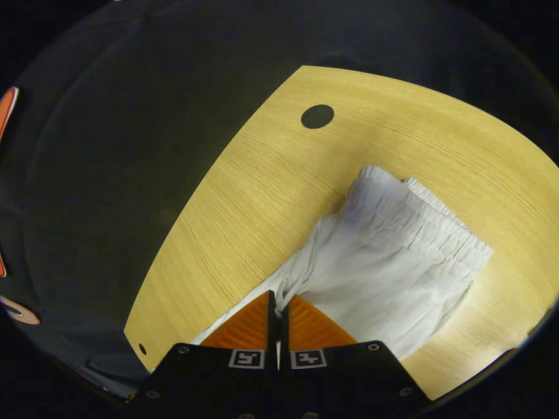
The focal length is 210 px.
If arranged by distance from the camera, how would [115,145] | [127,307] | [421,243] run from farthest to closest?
[127,307] > [115,145] > [421,243]

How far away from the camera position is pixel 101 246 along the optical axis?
0.298m

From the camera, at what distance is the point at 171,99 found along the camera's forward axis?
247mm

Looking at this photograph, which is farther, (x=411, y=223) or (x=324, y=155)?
(x=324, y=155)

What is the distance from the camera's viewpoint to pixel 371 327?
0.153 metres

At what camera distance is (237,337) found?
82mm

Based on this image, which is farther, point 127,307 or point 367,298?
point 127,307

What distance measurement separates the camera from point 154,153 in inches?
11.48

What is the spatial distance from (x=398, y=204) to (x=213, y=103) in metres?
0.336

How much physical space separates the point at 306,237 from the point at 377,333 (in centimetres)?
15.1

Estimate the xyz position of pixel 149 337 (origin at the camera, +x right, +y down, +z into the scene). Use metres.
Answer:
(-0.353, 0.402, 0.373)

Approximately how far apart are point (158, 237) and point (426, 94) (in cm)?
60.1

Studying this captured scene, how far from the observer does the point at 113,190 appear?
0.267m

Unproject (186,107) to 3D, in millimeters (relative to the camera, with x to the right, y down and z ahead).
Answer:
(-153, -190, 277)

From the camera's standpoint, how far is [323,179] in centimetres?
26.1

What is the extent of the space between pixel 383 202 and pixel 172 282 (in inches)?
15.90

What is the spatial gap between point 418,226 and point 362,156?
0.124 metres

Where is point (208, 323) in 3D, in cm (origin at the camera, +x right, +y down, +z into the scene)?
(-11.6, 21.7, 28.2)

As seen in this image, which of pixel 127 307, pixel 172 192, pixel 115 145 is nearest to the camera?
pixel 115 145

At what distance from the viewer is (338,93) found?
291 millimetres

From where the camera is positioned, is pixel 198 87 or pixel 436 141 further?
pixel 198 87

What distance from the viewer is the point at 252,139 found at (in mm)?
355

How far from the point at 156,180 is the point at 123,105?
6.69 inches
